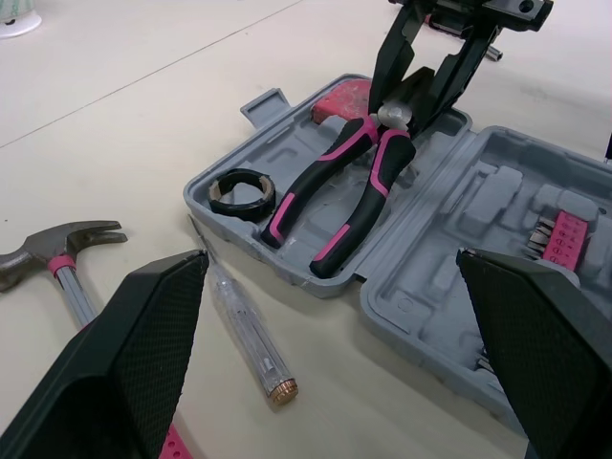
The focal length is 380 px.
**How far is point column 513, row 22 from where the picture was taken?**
20.5 cm

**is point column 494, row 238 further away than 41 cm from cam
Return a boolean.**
false

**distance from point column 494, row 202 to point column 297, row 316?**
14.9 cm

